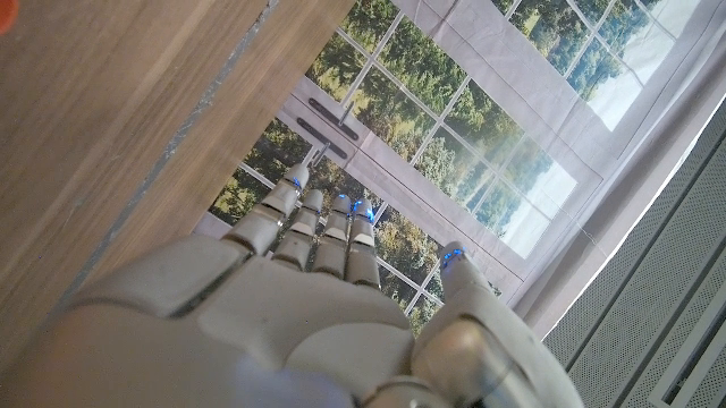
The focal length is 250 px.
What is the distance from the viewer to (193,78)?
0.763 ft

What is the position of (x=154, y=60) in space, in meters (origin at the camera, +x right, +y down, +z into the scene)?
(-0.155, -0.103, 0.185)

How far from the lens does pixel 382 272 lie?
61.2 cm

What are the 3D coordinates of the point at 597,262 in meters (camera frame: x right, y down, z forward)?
(0.602, 0.120, 0.665)

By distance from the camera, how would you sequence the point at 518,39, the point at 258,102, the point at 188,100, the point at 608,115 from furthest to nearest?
the point at 608,115
the point at 518,39
the point at 258,102
the point at 188,100

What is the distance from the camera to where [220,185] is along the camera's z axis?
0.490 metres

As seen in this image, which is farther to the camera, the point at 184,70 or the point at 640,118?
the point at 640,118

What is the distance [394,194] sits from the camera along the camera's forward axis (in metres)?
0.588

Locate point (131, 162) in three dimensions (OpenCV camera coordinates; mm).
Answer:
(-214, -42, 229)

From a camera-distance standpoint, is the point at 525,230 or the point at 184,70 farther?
the point at 525,230

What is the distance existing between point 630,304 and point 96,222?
1.735 meters

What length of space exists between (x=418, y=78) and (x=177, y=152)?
18.80 inches

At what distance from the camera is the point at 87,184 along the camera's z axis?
20.2cm

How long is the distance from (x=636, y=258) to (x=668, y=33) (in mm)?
998

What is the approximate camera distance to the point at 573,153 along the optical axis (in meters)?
0.643

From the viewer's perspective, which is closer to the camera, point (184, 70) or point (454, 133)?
point (184, 70)

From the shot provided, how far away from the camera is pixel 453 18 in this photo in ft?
1.834

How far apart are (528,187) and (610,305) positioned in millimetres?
1023

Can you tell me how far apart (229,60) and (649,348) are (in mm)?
1636

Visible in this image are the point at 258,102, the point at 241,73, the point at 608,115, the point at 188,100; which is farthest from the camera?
the point at 608,115

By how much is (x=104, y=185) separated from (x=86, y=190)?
0.015m

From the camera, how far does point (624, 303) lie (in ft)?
3.802

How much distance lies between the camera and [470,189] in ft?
2.022
